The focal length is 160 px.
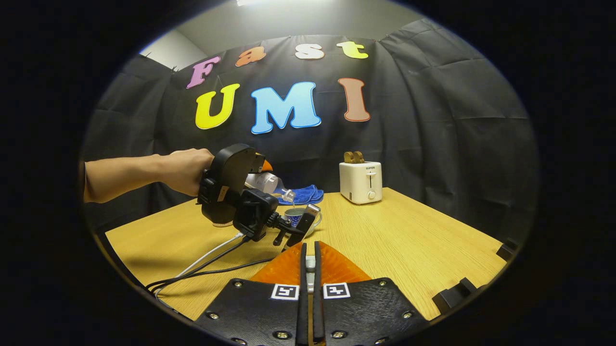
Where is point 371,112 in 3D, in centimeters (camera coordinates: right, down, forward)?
(34.4, -40.5, 72.2)

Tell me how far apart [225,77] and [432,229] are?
1300 mm

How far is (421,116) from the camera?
57.0 centimetres

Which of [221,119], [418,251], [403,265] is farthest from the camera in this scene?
[221,119]

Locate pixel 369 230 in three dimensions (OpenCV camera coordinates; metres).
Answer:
(0.146, 0.147, 0.331)

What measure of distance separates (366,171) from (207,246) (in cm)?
54.7

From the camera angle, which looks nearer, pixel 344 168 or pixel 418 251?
pixel 418 251

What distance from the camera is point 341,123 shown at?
724 mm

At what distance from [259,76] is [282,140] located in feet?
1.685

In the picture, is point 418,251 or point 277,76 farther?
point 277,76

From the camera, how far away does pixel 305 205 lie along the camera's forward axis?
0.608 meters

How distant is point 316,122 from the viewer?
28.22 inches

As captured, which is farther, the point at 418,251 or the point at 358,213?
the point at 358,213

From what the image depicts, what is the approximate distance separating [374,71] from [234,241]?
1.178 meters

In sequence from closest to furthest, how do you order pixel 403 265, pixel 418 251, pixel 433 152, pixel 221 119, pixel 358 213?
pixel 403 265 < pixel 418 251 < pixel 358 213 < pixel 433 152 < pixel 221 119

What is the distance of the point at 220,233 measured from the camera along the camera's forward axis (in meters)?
0.354

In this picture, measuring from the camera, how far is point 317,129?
2.370 feet

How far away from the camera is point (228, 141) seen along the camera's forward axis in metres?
0.715

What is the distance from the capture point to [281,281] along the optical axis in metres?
0.074

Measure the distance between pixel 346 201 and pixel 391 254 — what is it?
0.377 metres

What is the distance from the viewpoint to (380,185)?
1.691 ft

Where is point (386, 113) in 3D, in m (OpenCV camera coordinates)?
(0.435, -0.408, 0.710)

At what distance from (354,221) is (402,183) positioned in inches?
18.94
